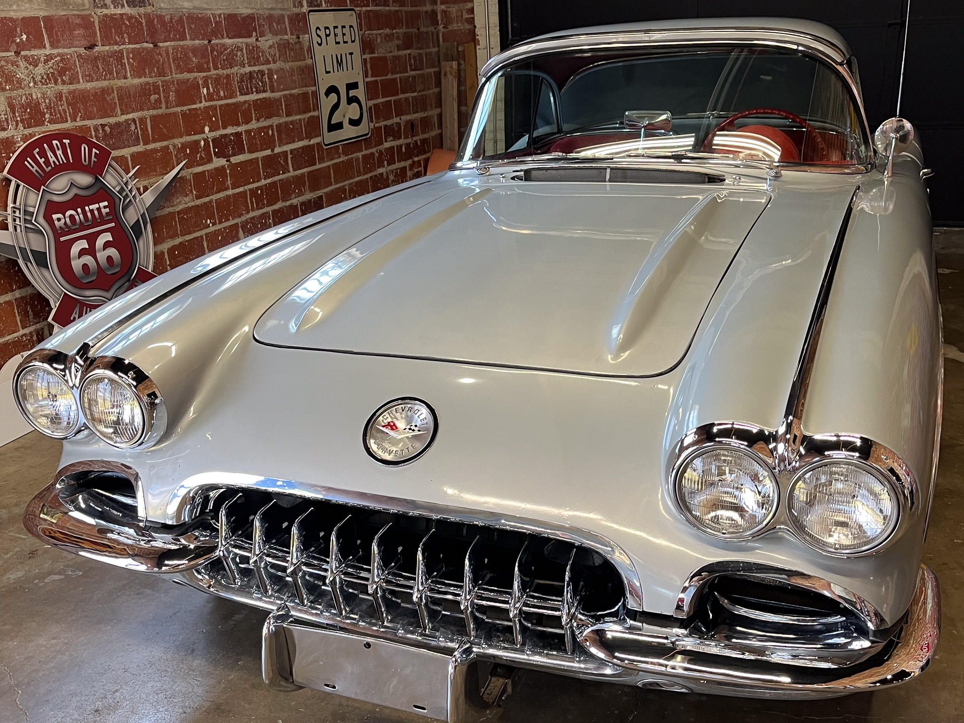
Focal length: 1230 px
**Question:** Range to the dual headlight pair seen at column 811, row 499?
**Answer:** 1.80 metres

**Question:** Range to the red brick seen at column 48, row 69?
**Answer:** 3.85 metres

**Question:** Range to the headlight chrome ring seen at column 842, row 506?
**Answer:** 1.79 metres

**Question:** Range to the chrome trim strip seen at column 586, row 538?
**Answer:** 1.90 metres

**Question:** Range to the spot at pixel column 347, row 583?
**Answer:** 2.11 metres

**Question:** Range to the front bumper seen at column 584, row 637?
**Answer:** 1.91 metres

**Question:** How far from the red brick seen at column 48, row 69 is the headlight chrome ring seen at column 842, row 506?
**Answer:** 3.00 metres

**Question:** Given 7 metres, is the spot at pixel column 59, row 180 nearer the camera than that? Write 1 for yes and 0 for no.
**Answer:** 1

